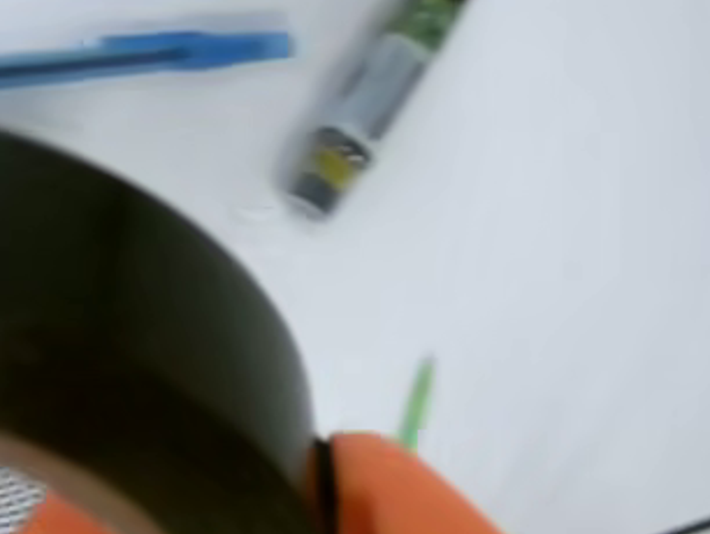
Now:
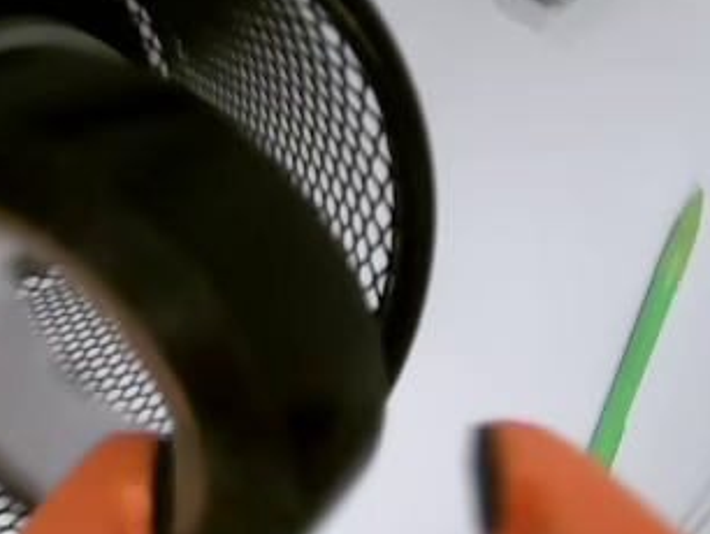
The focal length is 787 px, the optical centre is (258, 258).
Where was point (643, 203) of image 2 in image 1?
[391, 363]
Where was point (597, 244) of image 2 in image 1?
[358, 396]
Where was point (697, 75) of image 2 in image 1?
[423, 269]
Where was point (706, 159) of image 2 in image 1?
[434, 330]
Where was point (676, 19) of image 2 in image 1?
[406, 229]
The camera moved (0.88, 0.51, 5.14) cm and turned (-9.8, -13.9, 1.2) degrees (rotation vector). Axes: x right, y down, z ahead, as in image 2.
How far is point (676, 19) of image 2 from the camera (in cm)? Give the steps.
Same point in image 1: (406, 229)
Lens distortion: small
Corrected for the turn = (406, 229) rotated by (9.8, 13.9, -1.2) degrees = (622, 78)
Parallax in y = 78 - 19 = 59 px
Pixels from centre = 78 - 258 = -180 px
Depth = (focal length × move down - pixels from centre × move ahead) / parallax = (787 × 0.51 - (-180) × 5.14) / 59 = (401.37 - (-925.2)) / 59 = 1326.57 / 59 = 22.5 cm
